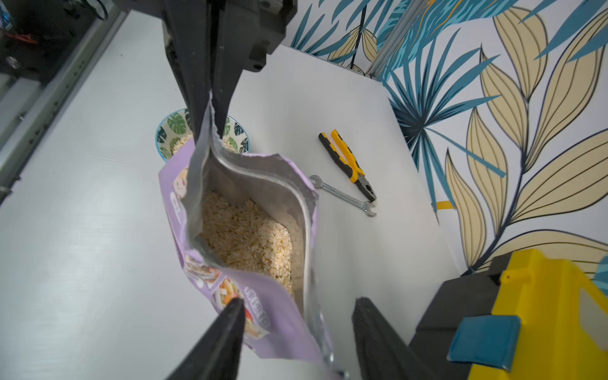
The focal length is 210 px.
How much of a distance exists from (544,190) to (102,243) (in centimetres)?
66.1

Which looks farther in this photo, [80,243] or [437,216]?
[437,216]

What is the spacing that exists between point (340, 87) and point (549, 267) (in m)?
0.542

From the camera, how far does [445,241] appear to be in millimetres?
483

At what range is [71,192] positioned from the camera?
0.263 meters

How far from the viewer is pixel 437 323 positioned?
313 mm

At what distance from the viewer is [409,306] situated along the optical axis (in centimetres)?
36.5

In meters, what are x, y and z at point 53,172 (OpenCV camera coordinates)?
(-0.307, -0.017, 0.266)

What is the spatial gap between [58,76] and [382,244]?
58.7cm

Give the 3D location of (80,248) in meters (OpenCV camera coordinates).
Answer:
(-0.248, 0.065, 0.242)

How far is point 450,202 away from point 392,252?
21.5 cm

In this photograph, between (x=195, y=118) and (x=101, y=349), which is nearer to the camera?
(x=195, y=118)

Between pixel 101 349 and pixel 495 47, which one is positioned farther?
pixel 495 47

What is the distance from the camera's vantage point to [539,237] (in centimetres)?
36.3

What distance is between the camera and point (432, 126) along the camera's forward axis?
1.832ft

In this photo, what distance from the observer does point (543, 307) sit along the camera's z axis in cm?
22.8

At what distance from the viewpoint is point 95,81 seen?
0.343 metres
